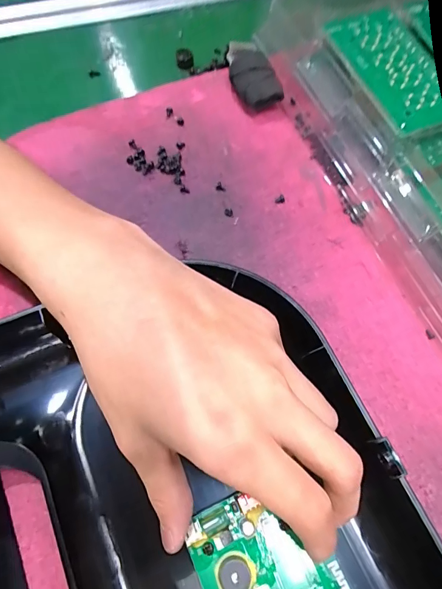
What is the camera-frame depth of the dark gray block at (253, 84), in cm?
28.0
